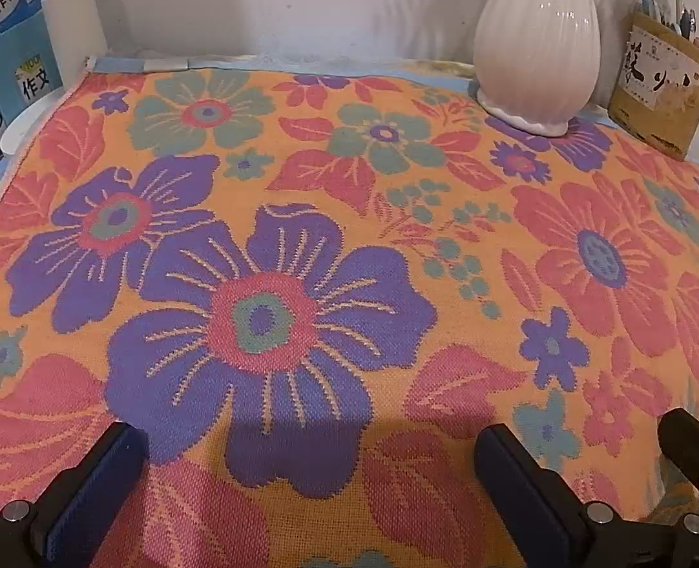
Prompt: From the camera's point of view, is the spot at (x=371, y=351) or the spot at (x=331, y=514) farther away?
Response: spot at (x=371, y=351)

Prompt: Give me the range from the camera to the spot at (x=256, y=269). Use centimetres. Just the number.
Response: 14.7

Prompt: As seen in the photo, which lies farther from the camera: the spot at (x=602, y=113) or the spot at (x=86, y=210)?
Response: spot at (x=602, y=113)

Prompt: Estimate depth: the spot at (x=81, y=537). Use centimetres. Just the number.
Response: 5.7

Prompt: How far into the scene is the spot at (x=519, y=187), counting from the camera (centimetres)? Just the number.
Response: 19.9

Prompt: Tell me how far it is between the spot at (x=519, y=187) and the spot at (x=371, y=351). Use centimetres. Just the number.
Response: 13.4

